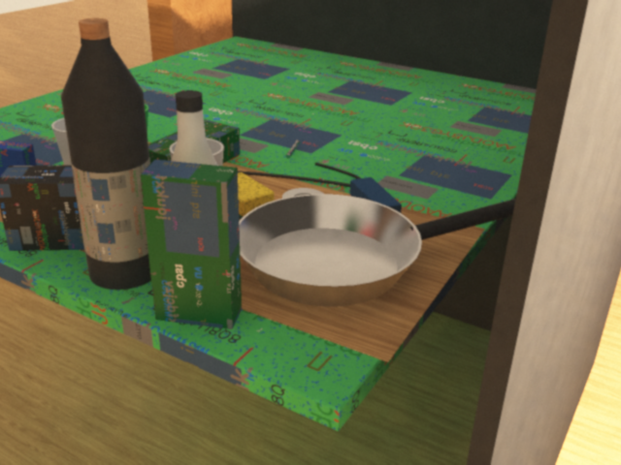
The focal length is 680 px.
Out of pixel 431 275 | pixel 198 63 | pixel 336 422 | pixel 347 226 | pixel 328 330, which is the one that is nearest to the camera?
pixel 336 422

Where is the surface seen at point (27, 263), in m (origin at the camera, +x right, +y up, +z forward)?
(-0.365, -0.039, 0.885)

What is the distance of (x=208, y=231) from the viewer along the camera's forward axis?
0.71 m

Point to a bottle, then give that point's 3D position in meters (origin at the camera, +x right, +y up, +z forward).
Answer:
[108, 159], at (-0.222, 0.080, 0.753)

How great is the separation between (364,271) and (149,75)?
0.99 m

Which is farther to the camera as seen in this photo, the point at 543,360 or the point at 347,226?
the point at 347,226

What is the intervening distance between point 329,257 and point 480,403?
1.262 feet

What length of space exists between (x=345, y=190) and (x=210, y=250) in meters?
0.42

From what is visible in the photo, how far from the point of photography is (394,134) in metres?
1.33

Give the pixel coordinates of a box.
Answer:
(193, 242)

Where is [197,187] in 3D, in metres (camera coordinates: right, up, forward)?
(-0.114, 0.046, 0.690)

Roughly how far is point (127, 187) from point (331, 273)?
27.2 cm

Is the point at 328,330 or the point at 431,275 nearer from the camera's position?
the point at 328,330

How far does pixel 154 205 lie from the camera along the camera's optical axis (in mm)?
710

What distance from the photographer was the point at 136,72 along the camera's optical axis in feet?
5.45

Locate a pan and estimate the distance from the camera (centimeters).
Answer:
[340, 245], 93.4 centimeters

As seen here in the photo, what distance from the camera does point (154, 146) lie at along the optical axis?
3.633 ft

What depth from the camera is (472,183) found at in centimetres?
113.4

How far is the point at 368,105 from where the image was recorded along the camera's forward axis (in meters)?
1.48

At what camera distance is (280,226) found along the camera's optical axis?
3.139ft
